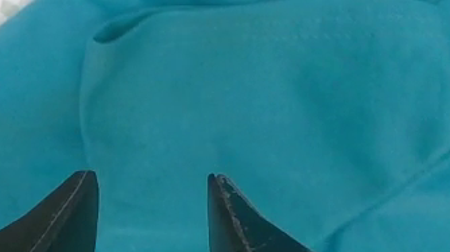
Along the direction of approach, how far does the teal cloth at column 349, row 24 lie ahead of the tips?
It's 7.9 cm.

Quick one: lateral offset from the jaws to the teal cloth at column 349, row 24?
Best guess: 7.6 cm to the right.

